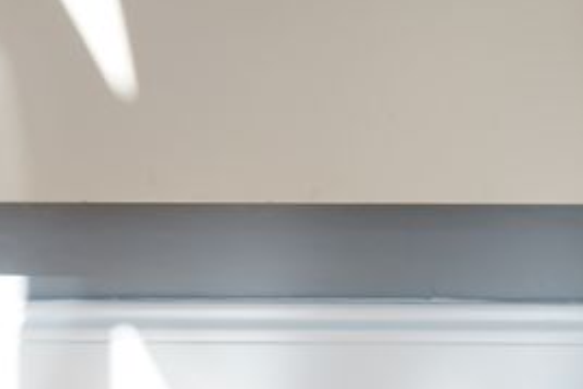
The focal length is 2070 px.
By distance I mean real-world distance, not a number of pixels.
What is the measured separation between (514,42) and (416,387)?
482 mm

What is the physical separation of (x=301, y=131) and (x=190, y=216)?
0.24 metres

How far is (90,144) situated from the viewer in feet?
8.43

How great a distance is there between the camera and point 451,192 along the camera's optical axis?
2.59 meters

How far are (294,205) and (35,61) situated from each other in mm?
409

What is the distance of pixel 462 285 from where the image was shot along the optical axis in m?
2.76

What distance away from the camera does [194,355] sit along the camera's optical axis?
272cm

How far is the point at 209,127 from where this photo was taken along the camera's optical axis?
257cm

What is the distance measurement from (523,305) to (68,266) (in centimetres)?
60

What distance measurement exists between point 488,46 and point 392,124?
0.50 feet

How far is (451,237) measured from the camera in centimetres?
275

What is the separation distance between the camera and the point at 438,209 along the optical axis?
2745 millimetres

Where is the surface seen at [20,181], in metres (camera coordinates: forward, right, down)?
(2.57, -0.34, -0.02)

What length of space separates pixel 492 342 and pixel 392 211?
21 cm

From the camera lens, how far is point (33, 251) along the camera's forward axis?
8.97 ft

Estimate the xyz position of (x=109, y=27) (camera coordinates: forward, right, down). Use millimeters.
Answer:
(2557, -225, -208)

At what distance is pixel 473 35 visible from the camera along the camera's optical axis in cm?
257

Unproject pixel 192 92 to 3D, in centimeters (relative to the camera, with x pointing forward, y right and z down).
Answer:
(257, -12, -13)
